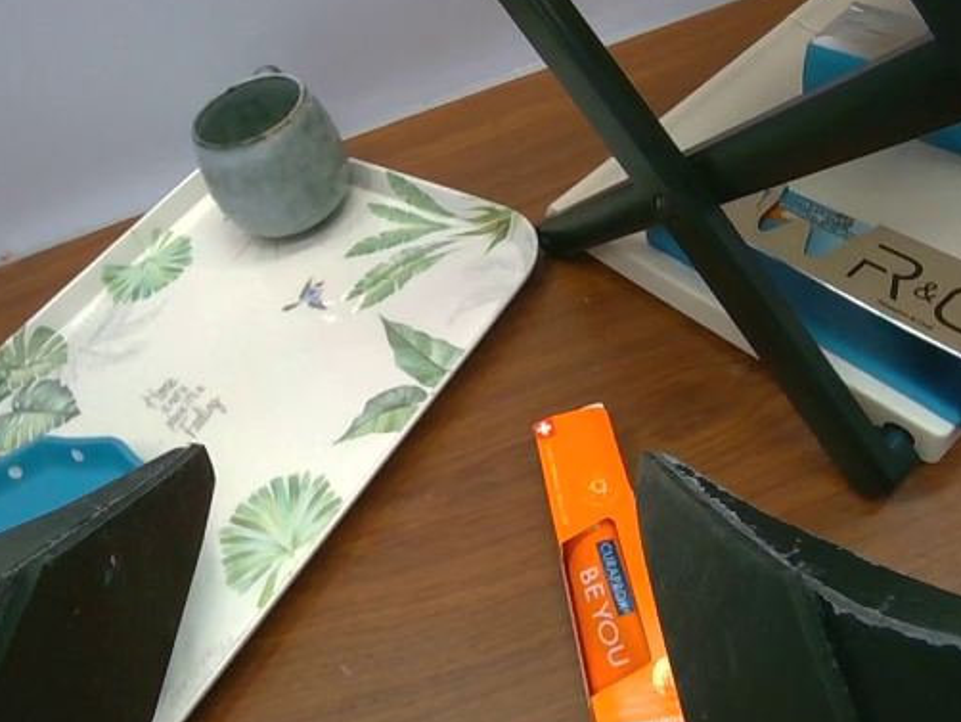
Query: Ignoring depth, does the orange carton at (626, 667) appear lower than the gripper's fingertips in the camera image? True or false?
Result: True.
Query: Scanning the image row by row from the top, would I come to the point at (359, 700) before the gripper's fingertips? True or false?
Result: False.
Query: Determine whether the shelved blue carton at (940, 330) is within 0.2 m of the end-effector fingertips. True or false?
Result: False.
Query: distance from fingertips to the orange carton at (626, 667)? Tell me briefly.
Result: Something like 0.187 m.
